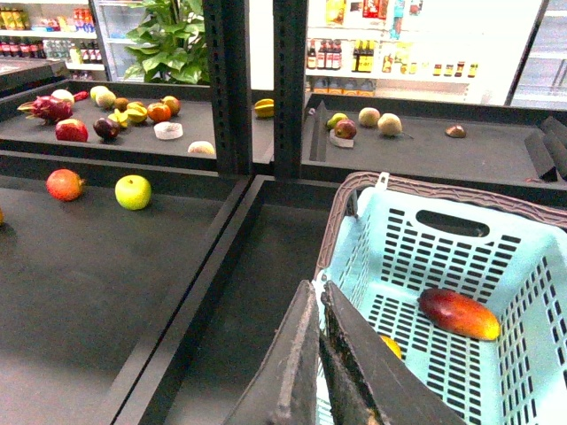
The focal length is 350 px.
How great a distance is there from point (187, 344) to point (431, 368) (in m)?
0.35

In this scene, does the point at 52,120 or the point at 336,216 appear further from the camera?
the point at 52,120

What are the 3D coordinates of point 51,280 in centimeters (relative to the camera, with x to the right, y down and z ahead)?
(-43.9, 11.9, 66.5)

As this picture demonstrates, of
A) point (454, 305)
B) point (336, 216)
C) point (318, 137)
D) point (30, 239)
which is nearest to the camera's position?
point (336, 216)

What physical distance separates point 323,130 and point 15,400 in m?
1.19

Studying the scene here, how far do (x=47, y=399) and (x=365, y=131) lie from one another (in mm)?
1269

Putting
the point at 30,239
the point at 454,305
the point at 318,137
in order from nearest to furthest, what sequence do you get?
the point at 454,305 → the point at 30,239 → the point at 318,137

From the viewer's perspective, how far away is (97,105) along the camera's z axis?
1619 millimetres

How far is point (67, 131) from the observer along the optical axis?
115.4 cm

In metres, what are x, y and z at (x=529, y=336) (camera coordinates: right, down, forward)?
(0.318, 0.154, 0.452)

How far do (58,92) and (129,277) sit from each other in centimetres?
127.8

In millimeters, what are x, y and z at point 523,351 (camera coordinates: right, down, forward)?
(312, 174, 455)

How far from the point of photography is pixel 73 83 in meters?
1.73

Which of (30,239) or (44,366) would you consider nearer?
(44,366)

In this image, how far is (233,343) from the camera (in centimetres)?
54.4

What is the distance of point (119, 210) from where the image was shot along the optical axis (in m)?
0.87

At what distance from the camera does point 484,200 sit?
1.181ft

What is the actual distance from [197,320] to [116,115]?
110.8 centimetres

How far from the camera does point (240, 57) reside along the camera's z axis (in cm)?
76.1

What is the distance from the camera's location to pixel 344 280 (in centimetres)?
46.7

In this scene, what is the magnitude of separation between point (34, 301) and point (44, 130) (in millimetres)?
964

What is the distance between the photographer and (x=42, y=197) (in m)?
0.92

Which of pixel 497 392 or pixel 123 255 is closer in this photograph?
pixel 497 392
